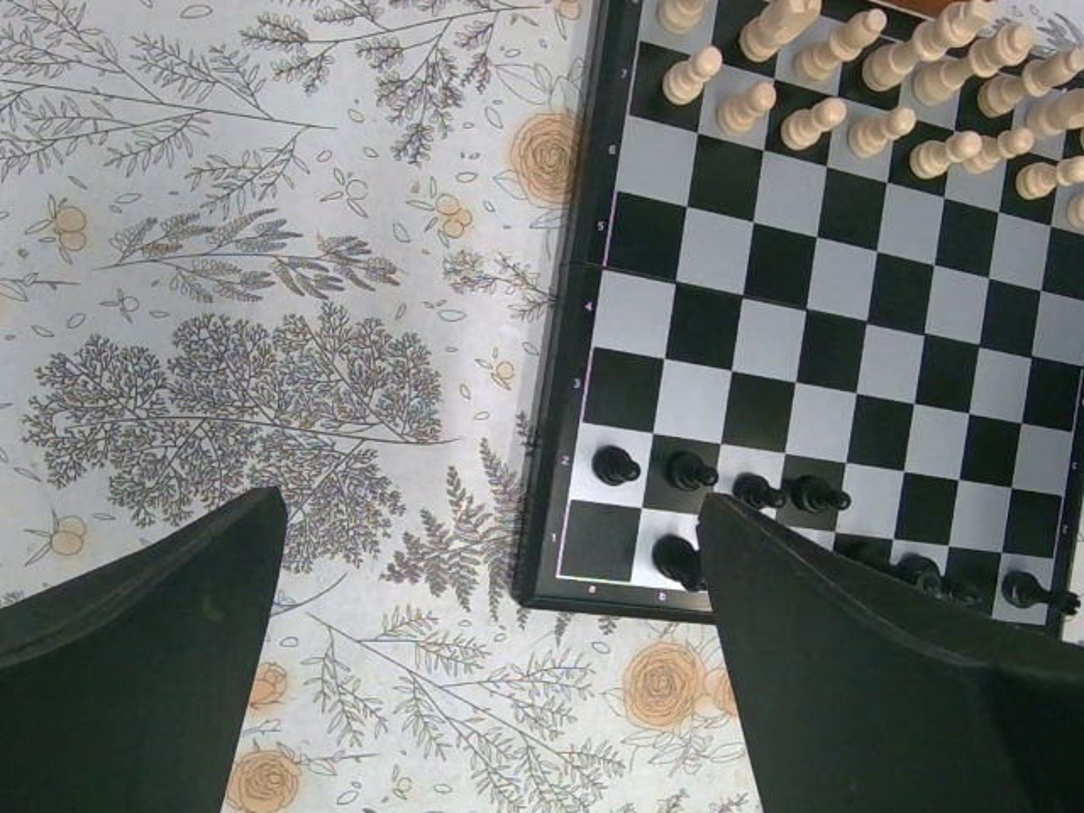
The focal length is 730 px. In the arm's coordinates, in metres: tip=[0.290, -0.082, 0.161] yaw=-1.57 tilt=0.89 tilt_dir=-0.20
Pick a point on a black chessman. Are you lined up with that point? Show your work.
Black chessman: pixel (1022, 588)
Going straight down, the gripper lands at: (413, 456)
Error right in the picture ≈ 0.284 m
Error up in the picture ≈ -0.065 m
Picture right, in the arm's axes = (cos(yaw), sin(yaw)) = (cos(-1.57), sin(-1.57)) = (0.001, -1.000)
Picture up, in the arm's axes = (-sin(yaw), cos(yaw)) = (1.000, 0.001)
Move = error right × picture right + error up × picture up = 0.284 × (0.001, -1.000) + (-0.065) × (1.000, 0.001) = (-0.065, -0.284) m
New position = tip + move = (0.290, -0.082) + (-0.065, -0.284) = (0.225, -0.366) m
Distance to move = √((-0.065)² + (-0.284)²) = 0.291 m
Lined up (within 0.02 m)? 0.291 ≥ 0.02, so no
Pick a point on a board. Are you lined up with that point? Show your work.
Board: pixel (832, 317)
Going straight down, the gripper lands at: (413, 456)
Error right in the picture ≈ 0.183 m
Error up in the picture ≈ 0.060 m
Picture right, in the arm's axes = (cos(yaw), sin(yaw)) = (cos(-1.57), sin(-1.57)) = (0.001, -1.000)
Picture up, in the arm's axes = (-sin(yaw), cos(yaw)) = (1.000, 0.001)
Move = error right × picture right + error up × picture up = 0.183 × (0.001, -1.000) + 0.060 × (1.000, 0.001) = (0.060, -0.183) m
New position = tip + move = (0.290, -0.082) + (0.060, -0.183) = (0.350, -0.265) m
Distance to move = √(0.060² + (-0.183)²) = 0.193 m
Lined up (within 0.02 m)? 0.193 ≥ 0.02, so no
